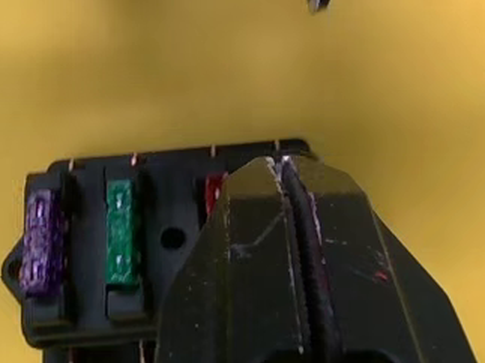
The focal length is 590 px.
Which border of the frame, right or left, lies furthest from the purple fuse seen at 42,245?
Right.
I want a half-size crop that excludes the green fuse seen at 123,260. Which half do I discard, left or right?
Left.
